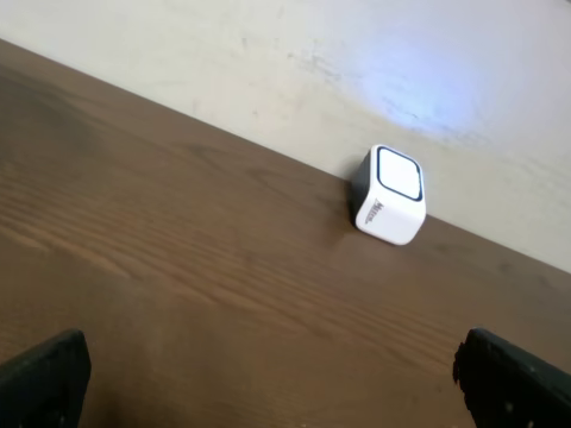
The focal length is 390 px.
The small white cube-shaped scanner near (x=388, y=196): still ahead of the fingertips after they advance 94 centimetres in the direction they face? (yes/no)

No.

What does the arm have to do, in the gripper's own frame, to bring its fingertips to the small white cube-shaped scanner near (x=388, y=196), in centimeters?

15.2 right, 12.7 down and 39.0 forward

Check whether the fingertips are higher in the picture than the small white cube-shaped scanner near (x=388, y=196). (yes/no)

No.

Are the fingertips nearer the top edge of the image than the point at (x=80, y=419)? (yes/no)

Yes.

